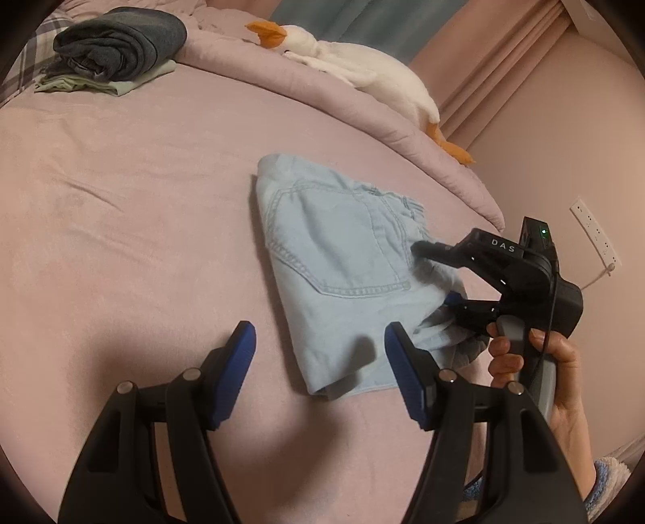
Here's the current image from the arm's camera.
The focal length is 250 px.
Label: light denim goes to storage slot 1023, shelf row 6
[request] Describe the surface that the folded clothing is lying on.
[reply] The folded clothing is lying on a bed covered with a pale pink sheet.
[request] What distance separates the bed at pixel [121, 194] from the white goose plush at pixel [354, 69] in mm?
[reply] 691mm
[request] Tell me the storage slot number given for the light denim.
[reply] Slot 1023
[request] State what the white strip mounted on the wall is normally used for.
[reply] It is normally used to supply electricity to devices plugged into it.
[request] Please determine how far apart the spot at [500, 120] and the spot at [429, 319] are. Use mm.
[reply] 1824mm
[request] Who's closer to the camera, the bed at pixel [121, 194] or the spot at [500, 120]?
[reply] The bed at pixel [121, 194]
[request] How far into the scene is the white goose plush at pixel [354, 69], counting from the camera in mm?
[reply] 541mm
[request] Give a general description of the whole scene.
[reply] A folded piece of light blue denim lies on a pink bed, with a darker folded garment stacked on a green cloth near the top left. A white plush bird with an orange beak and feet rests by a pink quilt at the far edge. A hand holds a black gripper device on the right, and another black gripper with blue-lined fingers is in the foreground.
